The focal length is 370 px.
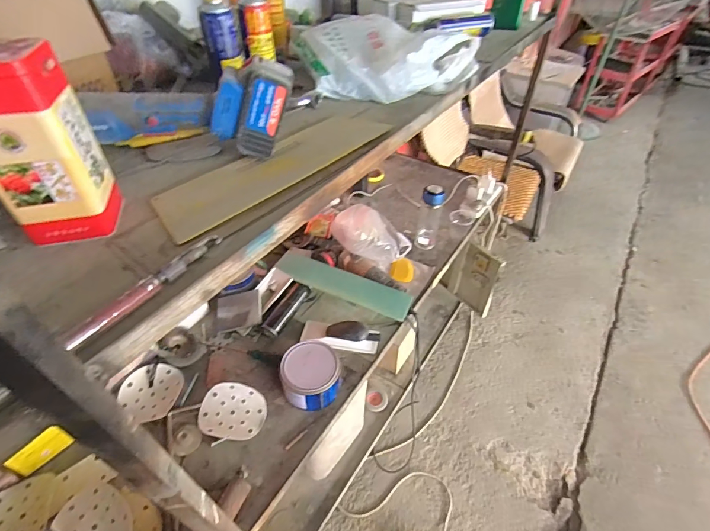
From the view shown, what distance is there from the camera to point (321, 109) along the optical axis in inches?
25.69

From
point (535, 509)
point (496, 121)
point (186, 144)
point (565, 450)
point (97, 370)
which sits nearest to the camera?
point (97, 370)

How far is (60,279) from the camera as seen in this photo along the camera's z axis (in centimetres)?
35.3

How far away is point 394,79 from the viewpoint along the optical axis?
65.5 cm

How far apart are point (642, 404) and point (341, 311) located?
1340 mm

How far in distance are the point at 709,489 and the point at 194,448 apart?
5.543ft

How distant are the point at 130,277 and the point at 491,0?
3.622 feet

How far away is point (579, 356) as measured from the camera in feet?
5.534

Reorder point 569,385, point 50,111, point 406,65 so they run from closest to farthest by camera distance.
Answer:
point 50,111
point 406,65
point 569,385

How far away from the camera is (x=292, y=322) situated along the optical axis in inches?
39.97

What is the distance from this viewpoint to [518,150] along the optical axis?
197.9 cm

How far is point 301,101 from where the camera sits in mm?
639

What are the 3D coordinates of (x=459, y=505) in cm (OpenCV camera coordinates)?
(36.0, 83.0, 129.5)

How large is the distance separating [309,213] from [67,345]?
262mm

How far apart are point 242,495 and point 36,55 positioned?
72.6 centimetres

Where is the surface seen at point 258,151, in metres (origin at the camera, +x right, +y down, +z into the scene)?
(-0.129, -0.151, 0.495)

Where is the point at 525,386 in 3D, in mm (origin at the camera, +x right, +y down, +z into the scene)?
(720, 513, 1603)

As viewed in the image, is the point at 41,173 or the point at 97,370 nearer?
the point at 97,370

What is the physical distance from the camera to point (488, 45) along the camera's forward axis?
105.0 cm

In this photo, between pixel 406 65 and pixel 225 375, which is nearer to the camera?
pixel 406 65

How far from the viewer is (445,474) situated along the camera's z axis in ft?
4.471

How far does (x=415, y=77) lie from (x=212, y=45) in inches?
13.19

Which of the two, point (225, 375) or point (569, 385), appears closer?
point (225, 375)
